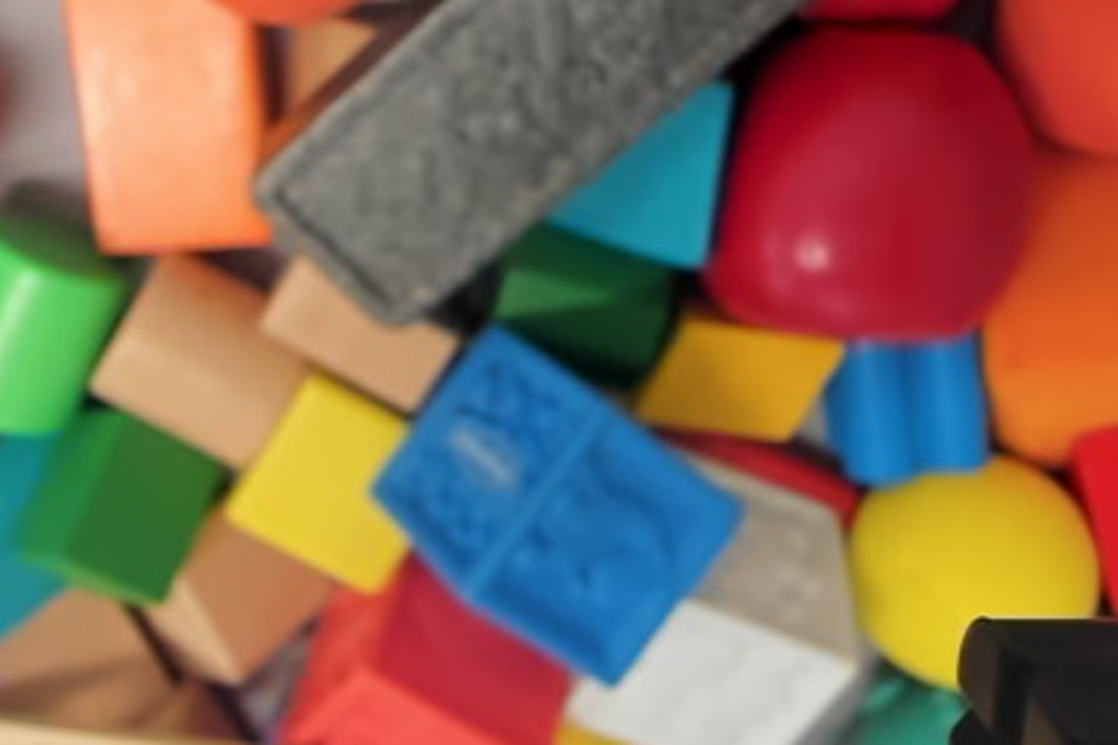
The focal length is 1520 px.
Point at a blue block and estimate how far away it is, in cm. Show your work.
Position in the image: (544, 505)
Endpoints: (423, 414), (672, 605)
Size in the image = √((672 − 423)² + (605 − 414)²) = 314 px
Real size ≈ 7.2 cm
Distance from the camera = focal length × real size ÷ size in the image = 1520 × 7.2 ÷ 314 = 34.9 cm
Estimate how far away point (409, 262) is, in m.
0.33
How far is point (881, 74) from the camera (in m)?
0.33
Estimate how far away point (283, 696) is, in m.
0.43
